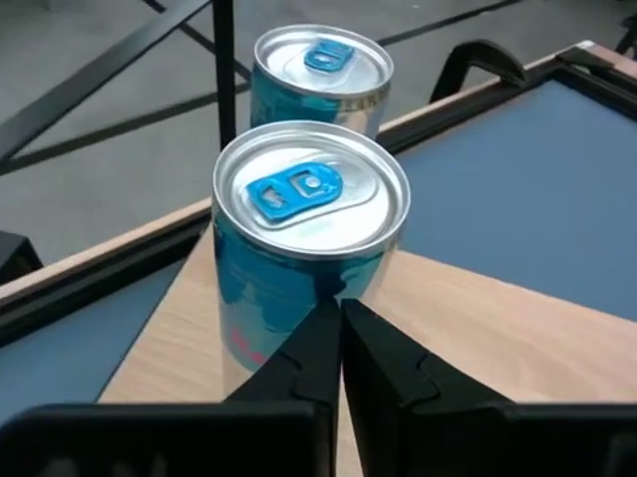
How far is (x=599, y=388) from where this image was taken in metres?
0.244

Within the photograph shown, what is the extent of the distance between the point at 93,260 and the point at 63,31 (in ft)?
7.693

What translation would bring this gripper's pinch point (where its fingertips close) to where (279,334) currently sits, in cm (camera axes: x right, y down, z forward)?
(-1.7, 0.9, 2.0)

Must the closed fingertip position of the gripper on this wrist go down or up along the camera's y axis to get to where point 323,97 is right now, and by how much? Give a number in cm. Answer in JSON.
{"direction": "up", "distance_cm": 7.1}

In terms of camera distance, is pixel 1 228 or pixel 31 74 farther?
pixel 31 74

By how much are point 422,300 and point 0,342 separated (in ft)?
0.856

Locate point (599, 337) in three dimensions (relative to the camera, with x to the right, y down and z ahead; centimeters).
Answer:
(17.3, 6.1, 27.1)

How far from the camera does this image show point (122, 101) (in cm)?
171.4

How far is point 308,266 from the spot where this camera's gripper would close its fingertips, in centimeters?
1.5

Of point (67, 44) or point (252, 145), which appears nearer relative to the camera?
point (252, 145)

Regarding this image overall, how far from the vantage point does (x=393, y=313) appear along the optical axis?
26.9 cm

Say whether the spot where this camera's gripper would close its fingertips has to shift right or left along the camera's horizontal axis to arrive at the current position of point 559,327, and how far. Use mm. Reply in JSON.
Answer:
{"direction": "right", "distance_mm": 146}

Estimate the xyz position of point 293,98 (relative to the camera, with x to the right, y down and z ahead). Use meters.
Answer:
(-0.009, -0.052, 0.159)

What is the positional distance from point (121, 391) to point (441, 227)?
29.0 centimetres

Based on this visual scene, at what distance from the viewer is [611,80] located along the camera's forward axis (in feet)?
1.999

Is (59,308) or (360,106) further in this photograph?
(59,308)

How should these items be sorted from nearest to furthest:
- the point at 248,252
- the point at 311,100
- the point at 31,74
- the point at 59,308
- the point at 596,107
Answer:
the point at 248,252
the point at 311,100
the point at 59,308
the point at 596,107
the point at 31,74

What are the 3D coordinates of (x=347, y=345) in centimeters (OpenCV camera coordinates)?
(0.6, 2.2, 8.9)

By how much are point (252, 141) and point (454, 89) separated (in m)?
0.538

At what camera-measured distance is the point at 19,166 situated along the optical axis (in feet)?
4.552

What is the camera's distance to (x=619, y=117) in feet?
1.872

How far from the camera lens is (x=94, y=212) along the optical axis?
1309 mm

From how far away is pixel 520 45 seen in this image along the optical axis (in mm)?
2599

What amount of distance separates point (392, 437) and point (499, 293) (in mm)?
251

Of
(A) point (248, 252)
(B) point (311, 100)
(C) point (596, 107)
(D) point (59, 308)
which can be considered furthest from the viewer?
(C) point (596, 107)

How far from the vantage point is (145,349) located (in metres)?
0.232

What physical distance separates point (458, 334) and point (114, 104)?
1.798m
